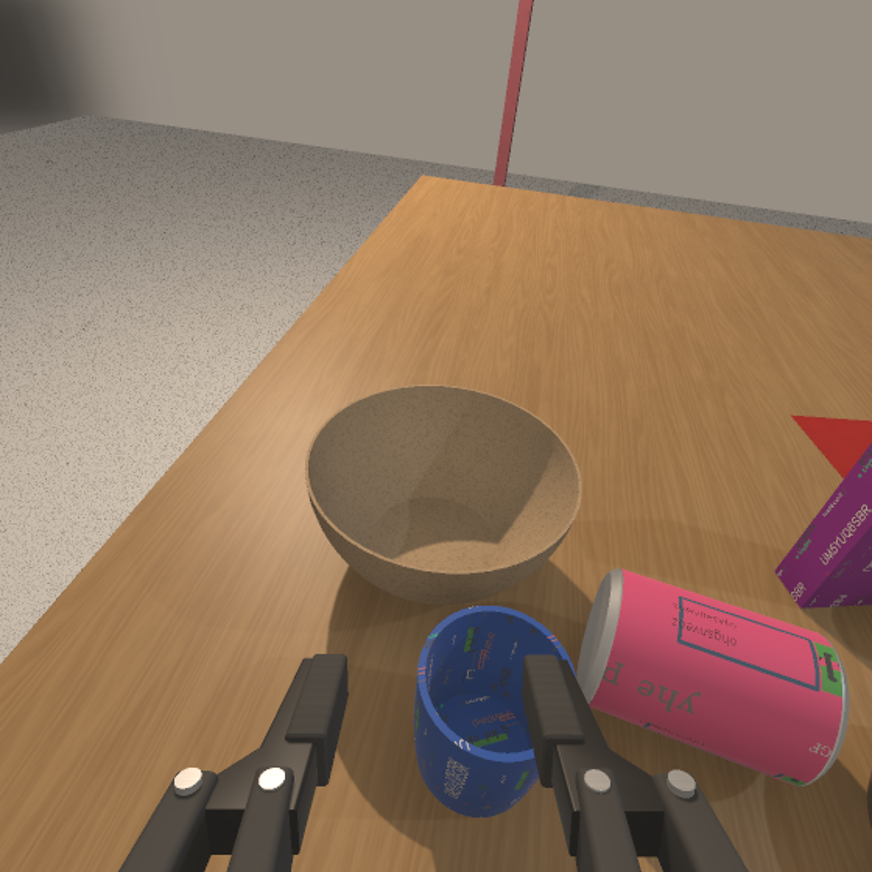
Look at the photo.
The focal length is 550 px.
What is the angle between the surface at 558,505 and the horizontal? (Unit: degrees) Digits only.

71

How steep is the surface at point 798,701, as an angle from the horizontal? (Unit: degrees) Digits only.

35

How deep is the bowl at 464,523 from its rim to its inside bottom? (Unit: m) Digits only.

0.08

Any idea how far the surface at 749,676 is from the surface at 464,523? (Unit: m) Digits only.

0.20

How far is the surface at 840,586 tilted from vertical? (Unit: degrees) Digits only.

0

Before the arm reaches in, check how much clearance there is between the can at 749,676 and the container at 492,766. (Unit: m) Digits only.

0.02

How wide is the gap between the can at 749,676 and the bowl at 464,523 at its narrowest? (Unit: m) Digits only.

0.03

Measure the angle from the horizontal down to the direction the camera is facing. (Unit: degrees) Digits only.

39

